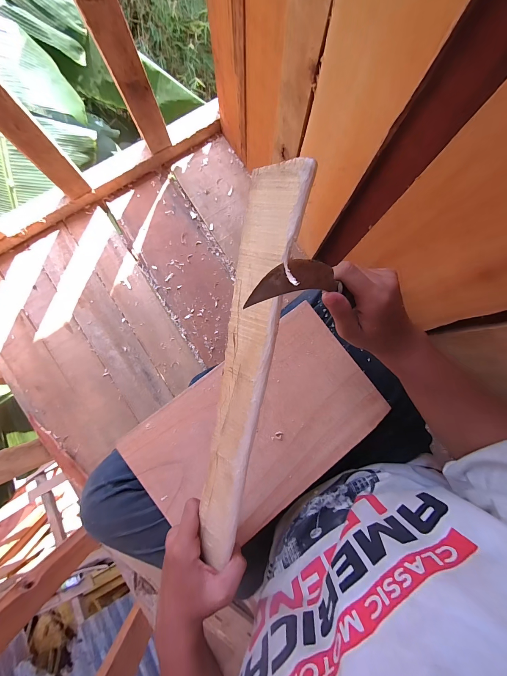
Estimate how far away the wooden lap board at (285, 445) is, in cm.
38.4
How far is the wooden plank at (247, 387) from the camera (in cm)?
24.6
